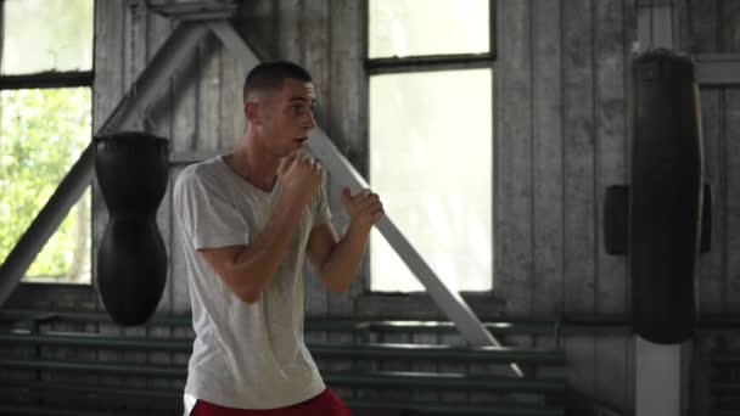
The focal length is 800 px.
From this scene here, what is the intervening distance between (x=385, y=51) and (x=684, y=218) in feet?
8.65

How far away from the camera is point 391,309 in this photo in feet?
16.5

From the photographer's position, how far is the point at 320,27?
516cm

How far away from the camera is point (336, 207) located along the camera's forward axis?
509 centimetres

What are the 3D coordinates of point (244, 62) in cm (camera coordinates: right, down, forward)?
(-77, -89, 488)

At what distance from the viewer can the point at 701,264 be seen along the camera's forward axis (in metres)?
4.61

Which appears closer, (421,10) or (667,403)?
(667,403)

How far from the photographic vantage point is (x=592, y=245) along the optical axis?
475cm

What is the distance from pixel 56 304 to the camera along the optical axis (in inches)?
223

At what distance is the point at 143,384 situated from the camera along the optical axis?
5.35 m

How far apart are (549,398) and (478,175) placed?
1384 millimetres

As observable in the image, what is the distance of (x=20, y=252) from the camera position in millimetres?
5156

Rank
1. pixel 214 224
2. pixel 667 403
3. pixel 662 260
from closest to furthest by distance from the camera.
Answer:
pixel 214 224, pixel 662 260, pixel 667 403

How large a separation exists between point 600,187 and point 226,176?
129 inches

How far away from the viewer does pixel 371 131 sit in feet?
16.8

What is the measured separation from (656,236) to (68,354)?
13.9 feet

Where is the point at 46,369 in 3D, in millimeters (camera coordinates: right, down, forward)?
(-2138, 1067, 5305)

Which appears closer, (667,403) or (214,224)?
(214,224)

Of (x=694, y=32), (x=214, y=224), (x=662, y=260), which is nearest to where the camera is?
(x=214, y=224)

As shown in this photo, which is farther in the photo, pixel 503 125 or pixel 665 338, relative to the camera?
pixel 503 125

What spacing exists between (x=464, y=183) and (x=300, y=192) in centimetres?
318

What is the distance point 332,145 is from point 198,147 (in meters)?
1.18

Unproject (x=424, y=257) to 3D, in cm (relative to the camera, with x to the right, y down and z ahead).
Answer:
(32, 30, 481)
